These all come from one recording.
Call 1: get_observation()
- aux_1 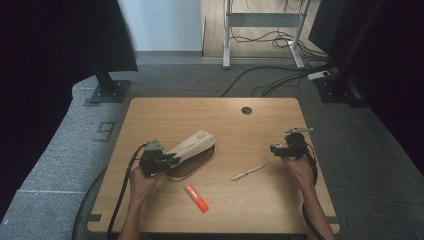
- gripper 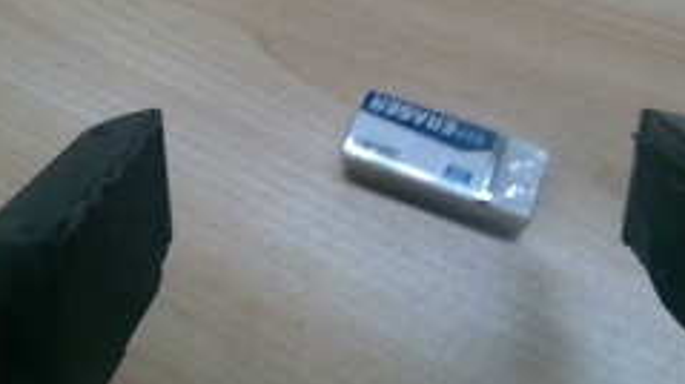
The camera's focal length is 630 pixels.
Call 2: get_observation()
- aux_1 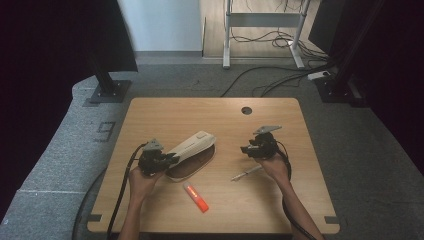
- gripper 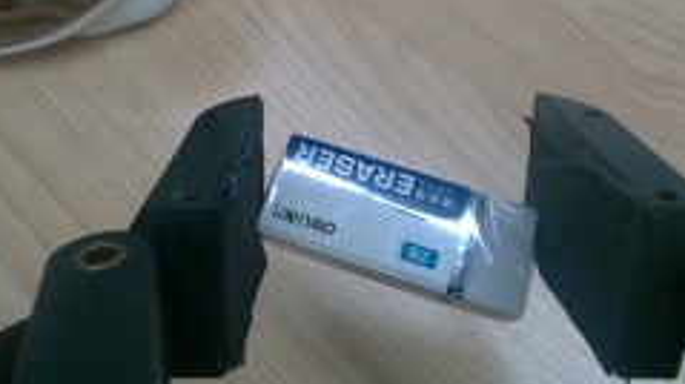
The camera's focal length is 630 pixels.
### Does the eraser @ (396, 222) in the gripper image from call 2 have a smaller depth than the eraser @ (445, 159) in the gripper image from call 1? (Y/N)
Y

